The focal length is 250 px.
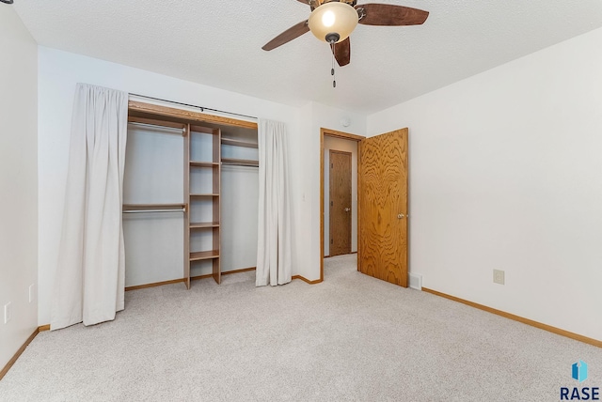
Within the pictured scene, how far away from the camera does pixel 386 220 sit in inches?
135

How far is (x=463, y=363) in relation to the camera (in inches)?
67.0

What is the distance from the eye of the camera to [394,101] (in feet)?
11.1

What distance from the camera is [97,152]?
2268 millimetres

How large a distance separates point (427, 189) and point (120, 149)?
335cm

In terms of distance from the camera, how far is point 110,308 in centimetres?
228

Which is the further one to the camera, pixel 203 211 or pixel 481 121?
pixel 203 211

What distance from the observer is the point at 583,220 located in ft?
6.59

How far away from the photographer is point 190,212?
3254 mm

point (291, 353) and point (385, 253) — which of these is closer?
point (291, 353)

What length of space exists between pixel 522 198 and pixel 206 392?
2945 mm

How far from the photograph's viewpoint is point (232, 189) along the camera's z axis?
3.71m

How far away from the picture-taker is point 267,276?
3279 mm

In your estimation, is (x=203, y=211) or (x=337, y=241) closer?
(x=203, y=211)

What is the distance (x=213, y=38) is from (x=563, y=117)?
2.98 m

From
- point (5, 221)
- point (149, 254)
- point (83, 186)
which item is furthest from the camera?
point (149, 254)

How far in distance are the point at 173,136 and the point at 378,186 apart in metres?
2.79

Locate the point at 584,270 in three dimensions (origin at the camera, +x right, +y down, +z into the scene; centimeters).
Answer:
(224, 55, 200)

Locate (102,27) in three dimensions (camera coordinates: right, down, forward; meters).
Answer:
(-1.53, -1.34, 1.95)

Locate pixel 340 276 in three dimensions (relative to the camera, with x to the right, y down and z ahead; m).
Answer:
(0.56, 1.09, 3.65)

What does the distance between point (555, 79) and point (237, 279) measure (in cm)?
394

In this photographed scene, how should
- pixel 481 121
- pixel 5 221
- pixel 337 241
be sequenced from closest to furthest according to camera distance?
pixel 5 221, pixel 481 121, pixel 337 241

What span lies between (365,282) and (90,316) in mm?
2951
